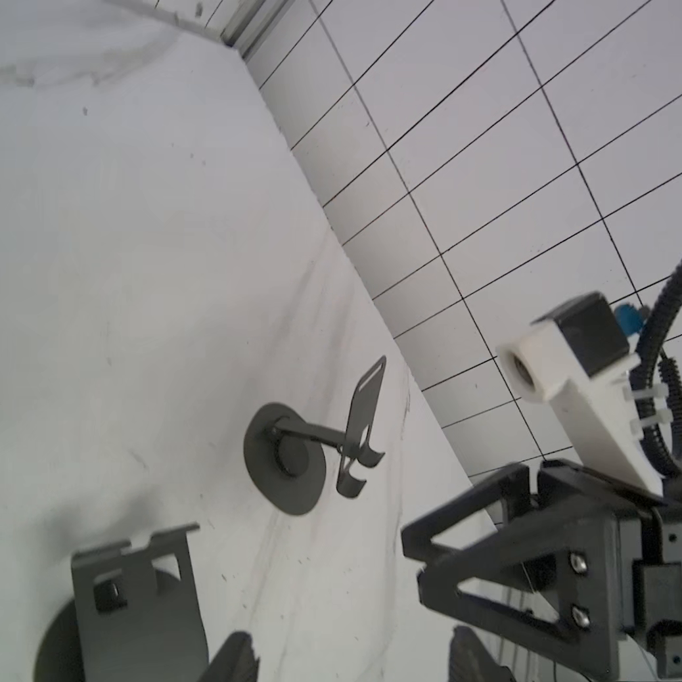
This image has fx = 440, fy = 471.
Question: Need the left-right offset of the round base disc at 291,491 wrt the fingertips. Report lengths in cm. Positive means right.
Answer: -3.2

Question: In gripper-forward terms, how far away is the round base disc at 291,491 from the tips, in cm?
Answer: 21.4

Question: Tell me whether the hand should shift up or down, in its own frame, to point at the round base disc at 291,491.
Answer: down

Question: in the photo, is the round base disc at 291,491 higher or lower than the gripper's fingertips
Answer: higher

